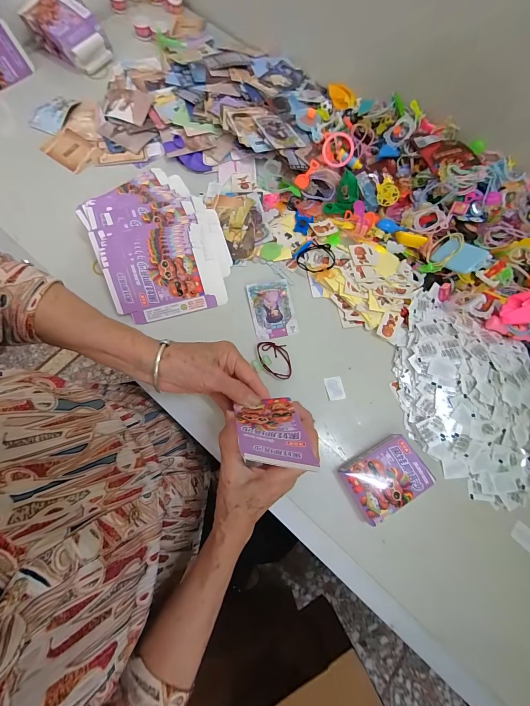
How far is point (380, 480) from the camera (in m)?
0.332
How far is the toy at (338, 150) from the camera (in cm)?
47.6
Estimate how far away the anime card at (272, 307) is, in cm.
41.4
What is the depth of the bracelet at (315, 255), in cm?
43.1
